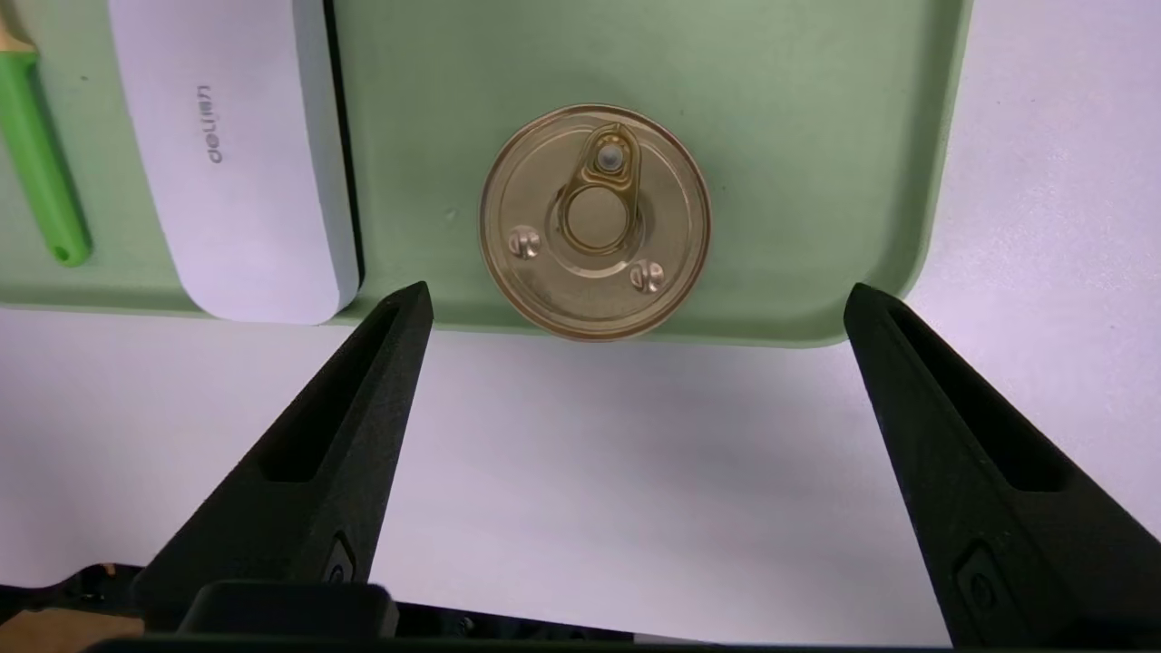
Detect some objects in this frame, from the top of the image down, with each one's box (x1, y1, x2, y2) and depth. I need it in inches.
green tray: [0, 0, 971, 346]; 7.1 in
metal tin can: [480, 105, 711, 341]; 6.5 in

